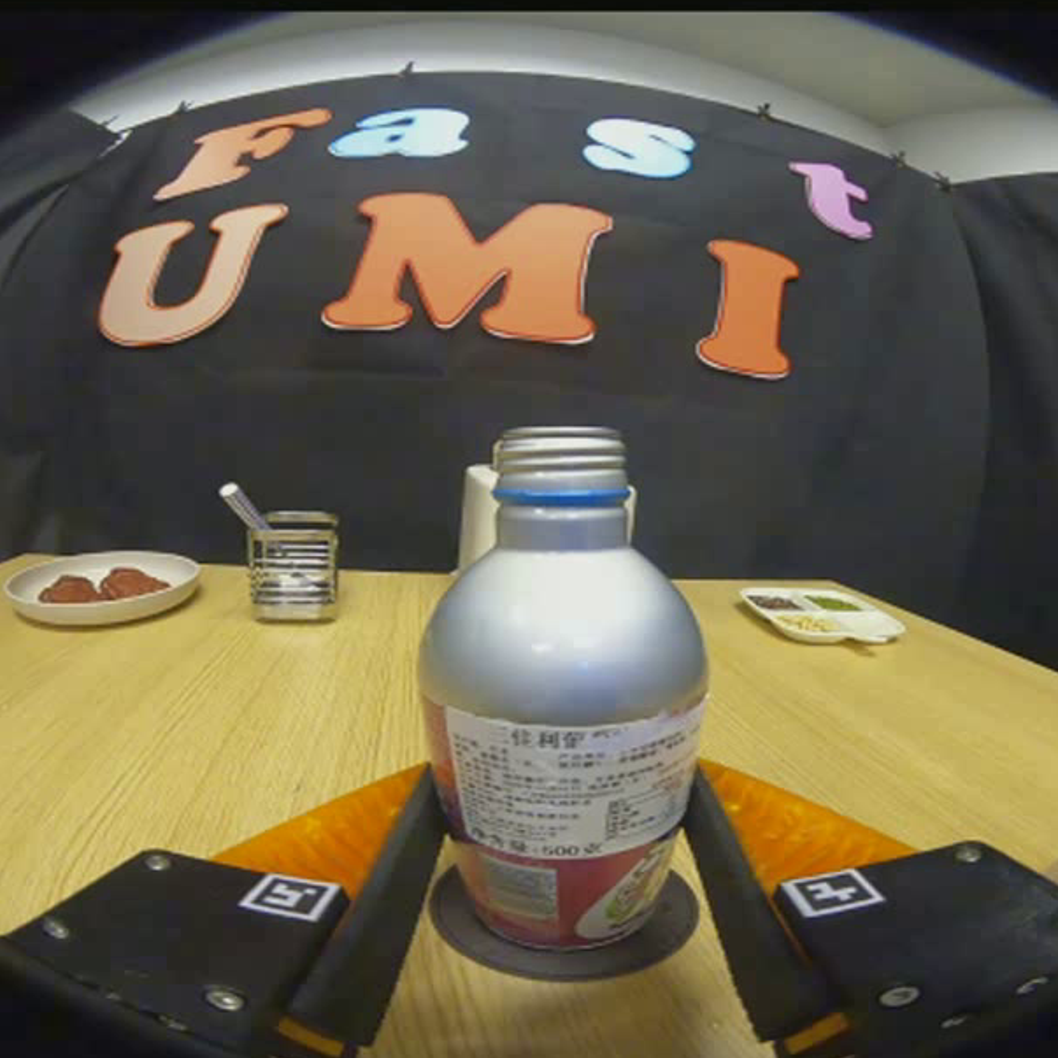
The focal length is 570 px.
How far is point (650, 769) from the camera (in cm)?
10.8
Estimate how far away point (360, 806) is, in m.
0.12
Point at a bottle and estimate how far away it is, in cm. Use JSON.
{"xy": [567, 669], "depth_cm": 10.1}
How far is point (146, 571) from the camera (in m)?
0.56
